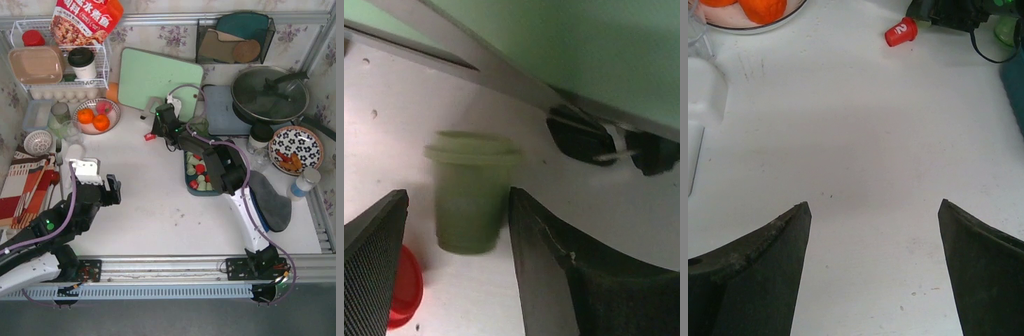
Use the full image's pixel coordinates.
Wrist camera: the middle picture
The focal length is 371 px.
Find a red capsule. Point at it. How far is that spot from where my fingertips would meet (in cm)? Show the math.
Where the fingertips would meet: at (443, 200), depth ≈ 14.9 cm
Red capsule: at (406, 289), depth ≈ 14.6 cm
Ahead = object depth − fingertip depth = 14.6 − 14.9 = -0.3 cm
Right of the fingertips ≈ -1.5 cm
Down from the fingertips ≈ 3.5 cm
Straight-line distance = √(ahead² + right² + down²) = √((-0.3)² + (-1.5)² + 3.5²) = 3.8 cm
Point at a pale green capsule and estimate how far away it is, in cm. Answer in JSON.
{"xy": [469, 196], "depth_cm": 13.1}
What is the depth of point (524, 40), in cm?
9.3
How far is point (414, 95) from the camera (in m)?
0.166
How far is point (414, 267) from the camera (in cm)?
15.3
